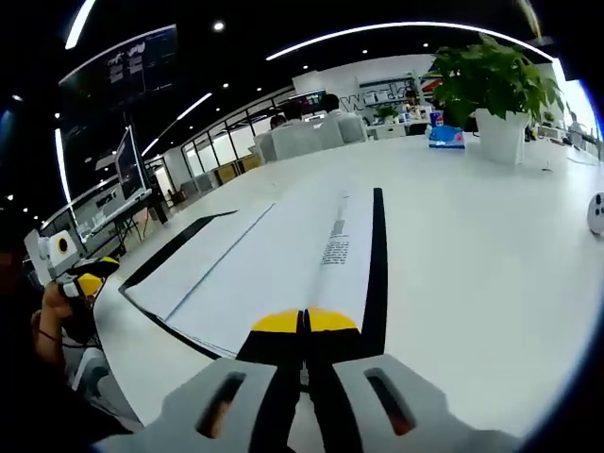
farther from lens, the white table at (472,245) or the bound document at (275,259) = bound document
true distance the white table at (472,245) to the bound document at (275,259) (inches) = 8
Euclidean distance the spot at (355,291) to the spot at (185,227) (inches) = 20
the spot at (361,150) z-depth (inches) = 30
deeper of the spot at (185,227) and the spot at (355,291) = spot at (185,227)
the spot at (290,185) observed depth (inches) = 21
the spot at (210,300) distance from lens (inches) = 7
